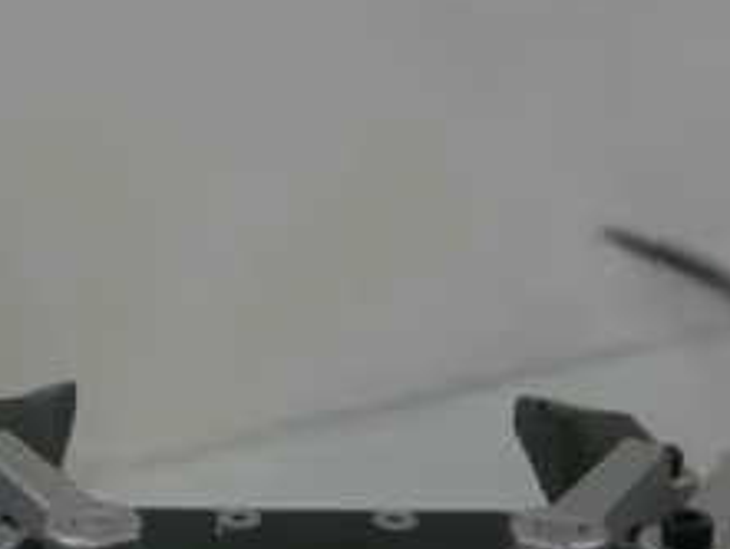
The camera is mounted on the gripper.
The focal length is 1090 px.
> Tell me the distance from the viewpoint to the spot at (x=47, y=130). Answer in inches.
25.9 in.
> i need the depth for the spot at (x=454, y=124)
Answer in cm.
65.8 cm.
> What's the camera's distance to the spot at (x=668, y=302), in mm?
702 mm.
